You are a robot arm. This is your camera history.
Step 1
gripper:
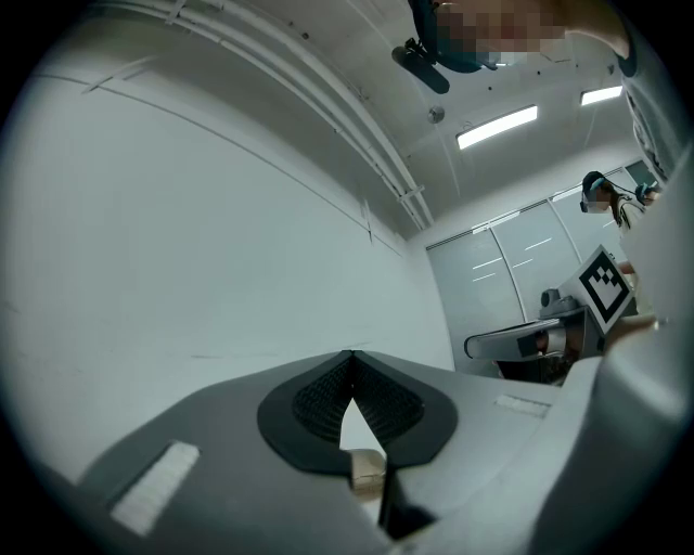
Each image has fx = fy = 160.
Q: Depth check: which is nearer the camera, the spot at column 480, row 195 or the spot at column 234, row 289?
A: the spot at column 234, row 289
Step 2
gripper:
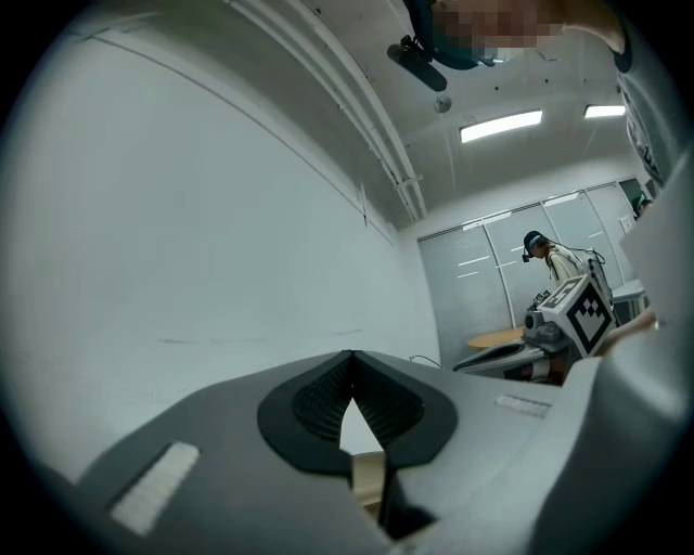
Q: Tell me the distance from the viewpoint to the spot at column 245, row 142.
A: ~0.55 m
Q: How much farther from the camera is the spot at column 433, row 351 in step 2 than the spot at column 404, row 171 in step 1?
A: 0.52 m
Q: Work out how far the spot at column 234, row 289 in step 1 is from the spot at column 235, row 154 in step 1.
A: ~0.72 m
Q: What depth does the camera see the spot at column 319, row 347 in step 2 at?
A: ~0.70 m
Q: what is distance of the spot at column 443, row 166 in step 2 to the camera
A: ~2.30 m
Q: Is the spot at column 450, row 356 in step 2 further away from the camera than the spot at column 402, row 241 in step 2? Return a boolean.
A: false
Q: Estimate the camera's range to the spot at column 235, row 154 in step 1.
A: ~0.65 m
